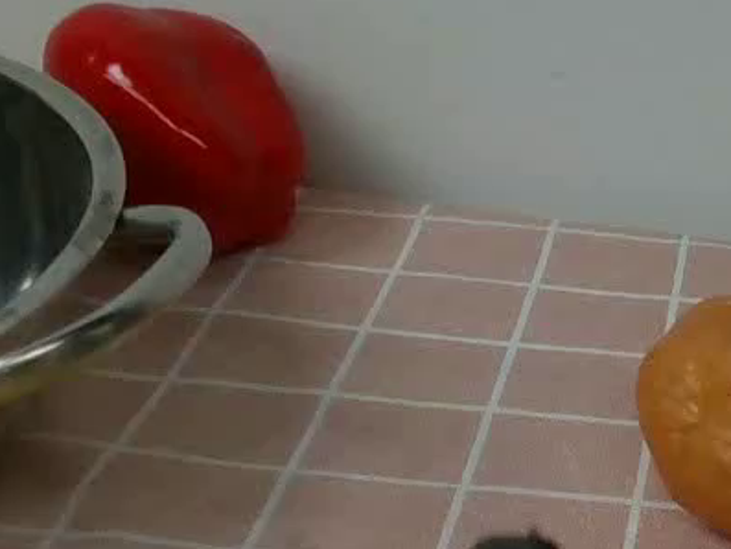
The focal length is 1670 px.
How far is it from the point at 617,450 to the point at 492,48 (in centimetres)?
16.0

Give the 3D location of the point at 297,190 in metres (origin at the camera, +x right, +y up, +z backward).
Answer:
(-0.022, 0.028, -0.561)

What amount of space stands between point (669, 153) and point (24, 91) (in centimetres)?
19.6

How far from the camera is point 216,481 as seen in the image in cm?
42.1

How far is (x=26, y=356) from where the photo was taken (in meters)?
0.350

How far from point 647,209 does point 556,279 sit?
57 millimetres

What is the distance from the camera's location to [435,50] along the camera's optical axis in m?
0.538

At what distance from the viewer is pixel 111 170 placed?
1.394 ft

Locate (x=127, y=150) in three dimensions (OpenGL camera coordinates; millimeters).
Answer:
(-67, 36, -509)

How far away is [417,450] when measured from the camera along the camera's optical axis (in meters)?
0.429

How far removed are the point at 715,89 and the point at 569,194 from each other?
64 mm

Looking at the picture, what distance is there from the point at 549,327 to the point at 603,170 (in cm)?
8.2

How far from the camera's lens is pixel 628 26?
514mm

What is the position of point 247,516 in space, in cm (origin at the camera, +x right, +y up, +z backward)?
(-2.7, -5.7, -40.8)

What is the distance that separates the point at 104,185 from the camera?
0.418 meters

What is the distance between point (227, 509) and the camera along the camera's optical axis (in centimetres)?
41.2

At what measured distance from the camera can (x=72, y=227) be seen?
429 mm

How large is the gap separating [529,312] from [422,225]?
0.063 m
